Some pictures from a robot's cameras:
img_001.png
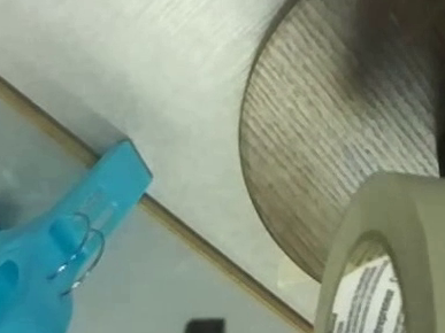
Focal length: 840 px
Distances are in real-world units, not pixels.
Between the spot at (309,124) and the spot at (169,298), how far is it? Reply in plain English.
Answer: Close to 115 mm.
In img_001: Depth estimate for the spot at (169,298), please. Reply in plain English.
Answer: About 392 mm from the camera.
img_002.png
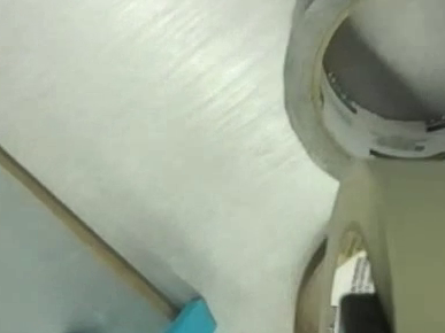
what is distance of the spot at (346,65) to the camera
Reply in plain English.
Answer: 368 mm, roughly.
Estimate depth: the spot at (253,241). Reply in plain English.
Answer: The camera is 418 mm from the spot at (253,241).
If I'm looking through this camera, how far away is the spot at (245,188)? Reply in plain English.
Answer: The depth is 405 mm.
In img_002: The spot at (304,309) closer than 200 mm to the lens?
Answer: No
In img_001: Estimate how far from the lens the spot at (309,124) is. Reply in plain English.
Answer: It's roughly 331 mm from the lens.
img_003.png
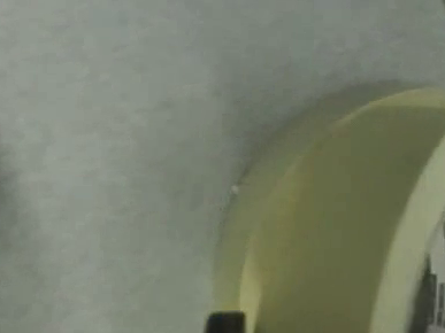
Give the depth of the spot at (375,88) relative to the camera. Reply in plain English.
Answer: Close to 251 mm.
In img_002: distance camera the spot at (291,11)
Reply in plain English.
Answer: Roughly 359 mm.
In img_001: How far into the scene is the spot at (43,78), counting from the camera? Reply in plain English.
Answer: 351 mm.
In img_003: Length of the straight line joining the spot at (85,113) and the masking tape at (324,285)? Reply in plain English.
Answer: They're about 99 mm apart.
